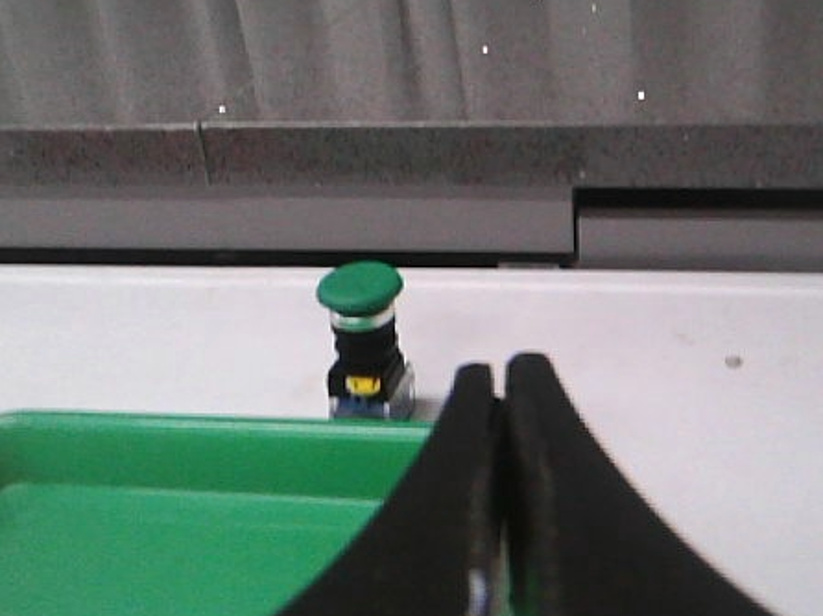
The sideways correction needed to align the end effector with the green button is 6.5 cm left.
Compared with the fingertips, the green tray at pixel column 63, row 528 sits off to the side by 18.2 cm left.
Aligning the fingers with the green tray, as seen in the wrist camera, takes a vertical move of 19.7 cm down.
